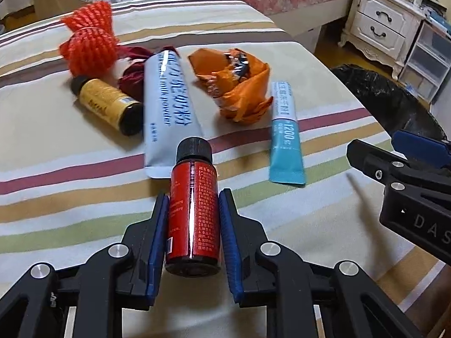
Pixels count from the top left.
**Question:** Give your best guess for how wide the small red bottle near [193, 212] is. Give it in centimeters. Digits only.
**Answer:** 2.1

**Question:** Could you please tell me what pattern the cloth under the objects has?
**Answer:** The cloth has coloured stripes on a pale background.

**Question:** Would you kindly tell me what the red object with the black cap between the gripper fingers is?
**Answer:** It is a small bottle.

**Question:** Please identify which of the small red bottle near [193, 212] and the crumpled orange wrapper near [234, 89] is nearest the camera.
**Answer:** small red bottle

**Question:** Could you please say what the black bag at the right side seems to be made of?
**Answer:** It seems to be made of thin, shiny plastic.

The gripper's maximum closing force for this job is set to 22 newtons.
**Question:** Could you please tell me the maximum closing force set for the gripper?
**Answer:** 22 newtons

